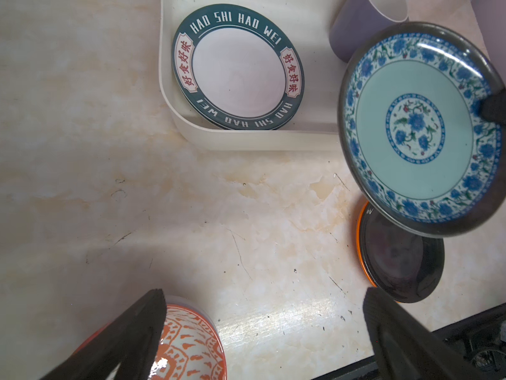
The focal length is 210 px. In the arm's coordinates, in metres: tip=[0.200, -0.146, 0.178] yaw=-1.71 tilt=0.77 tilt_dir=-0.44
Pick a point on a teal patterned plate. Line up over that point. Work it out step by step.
Teal patterned plate: pixel (422, 148)
Where the gripper would land: (219, 267)
Offset right in the picture ≈ 0.143 m
Offset up in the picture ≈ 0.093 m
Picture right, in the arm's axes = (cos(yaw), sin(yaw)) = (cos(-1.71), sin(-1.71)) = (-0.139, -0.990)
Picture up, in the arm's axes = (-sin(yaw), cos(yaw)) = (0.990, -0.139)
Move = offset right × picture right + offset up × picture up = 0.143 × (-0.139, -0.990) + 0.093 × (0.990, -0.139) = (0.072, -0.154) m
Goal = tip + move = (0.200, -0.146) + (0.072, -0.154) = (0.272, -0.300) m
Length of the move = √(0.072² + (-0.154)²) = 0.170 m
Lined up before moving (within 0.02 m)? 0.170 ≥ 0.02, so no
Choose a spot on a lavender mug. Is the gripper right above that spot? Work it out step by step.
Lavender mug: pixel (365, 16)
Where the gripper would land: (219, 267)
Offset right in the picture ≈ 0.187 m
Offset up in the picture ≈ 0.319 m
Picture right, in the arm's axes = (cos(yaw), sin(yaw)) = (cos(-1.71), sin(-1.71)) = (-0.139, -0.990)
Picture up, in the arm's axes = (-sin(yaw), cos(yaw)) = (0.990, -0.139)
Move = offset right × picture right + offset up × picture up = 0.187 × (-0.139, -0.990) + 0.319 × (0.990, -0.139) = (0.290, -0.229) m
Goal = tip + move = (0.200, -0.146) + (0.290, -0.229) = (0.490, -0.375) m
Length of the move = √(0.290² + (-0.229)²) = 0.370 m
Lined up (within 0.02 m)? 0.370 ≥ 0.02, so no
